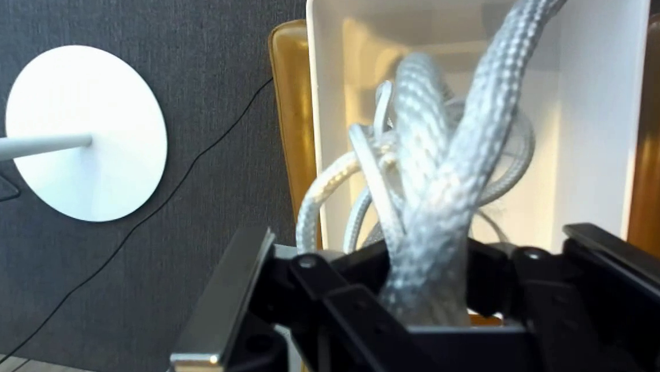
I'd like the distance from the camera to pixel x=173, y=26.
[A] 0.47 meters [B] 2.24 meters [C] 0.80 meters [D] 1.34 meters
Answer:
[D] 1.34 meters
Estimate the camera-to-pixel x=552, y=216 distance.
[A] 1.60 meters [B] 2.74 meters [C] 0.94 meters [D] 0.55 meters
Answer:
[D] 0.55 meters
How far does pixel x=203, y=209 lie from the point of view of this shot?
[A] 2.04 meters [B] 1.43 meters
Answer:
[B] 1.43 meters
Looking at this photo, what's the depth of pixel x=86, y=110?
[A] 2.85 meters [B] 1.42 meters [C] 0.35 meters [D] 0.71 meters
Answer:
[B] 1.42 meters
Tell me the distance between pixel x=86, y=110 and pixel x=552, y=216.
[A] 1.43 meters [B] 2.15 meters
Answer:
[A] 1.43 meters
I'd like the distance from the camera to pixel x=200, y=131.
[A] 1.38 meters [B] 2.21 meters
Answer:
[A] 1.38 meters
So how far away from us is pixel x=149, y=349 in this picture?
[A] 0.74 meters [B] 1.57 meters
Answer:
[B] 1.57 meters
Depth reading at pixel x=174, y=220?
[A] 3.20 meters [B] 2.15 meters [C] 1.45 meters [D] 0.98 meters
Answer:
[C] 1.45 meters
